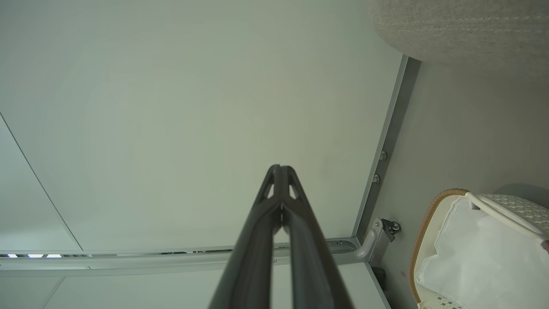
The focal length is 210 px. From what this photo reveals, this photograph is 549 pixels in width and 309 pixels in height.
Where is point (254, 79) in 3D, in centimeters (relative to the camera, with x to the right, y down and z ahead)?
(-5.7, -20.8, 58.4)

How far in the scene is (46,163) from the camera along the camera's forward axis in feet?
2.016

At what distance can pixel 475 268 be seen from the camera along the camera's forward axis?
15.78 inches

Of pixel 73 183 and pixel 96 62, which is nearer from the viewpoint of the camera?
pixel 96 62

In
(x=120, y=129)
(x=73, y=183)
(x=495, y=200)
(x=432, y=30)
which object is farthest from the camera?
(x=73, y=183)

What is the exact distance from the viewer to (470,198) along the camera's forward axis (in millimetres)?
320

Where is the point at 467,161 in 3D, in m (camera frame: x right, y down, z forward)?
(0.450, 0.018, 0.478)

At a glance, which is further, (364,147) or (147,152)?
(364,147)

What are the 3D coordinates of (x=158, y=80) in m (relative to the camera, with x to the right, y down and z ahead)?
(-0.308, -0.195, 0.553)

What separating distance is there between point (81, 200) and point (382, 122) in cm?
104.2

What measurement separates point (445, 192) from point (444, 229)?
0.338ft

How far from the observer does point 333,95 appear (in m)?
0.623

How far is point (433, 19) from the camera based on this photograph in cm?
18.9

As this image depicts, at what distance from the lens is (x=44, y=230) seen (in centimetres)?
73.1

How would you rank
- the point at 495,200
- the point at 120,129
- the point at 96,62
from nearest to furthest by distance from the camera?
1. the point at 495,200
2. the point at 96,62
3. the point at 120,129

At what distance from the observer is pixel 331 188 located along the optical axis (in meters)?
0.789

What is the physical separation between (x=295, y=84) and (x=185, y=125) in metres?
0.342

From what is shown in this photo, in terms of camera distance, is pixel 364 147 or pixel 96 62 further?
pixel 364 147

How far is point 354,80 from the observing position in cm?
60.4

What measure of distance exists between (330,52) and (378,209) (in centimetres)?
64.1

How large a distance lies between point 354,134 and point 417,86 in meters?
0.234

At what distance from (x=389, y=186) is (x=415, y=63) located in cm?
42.5
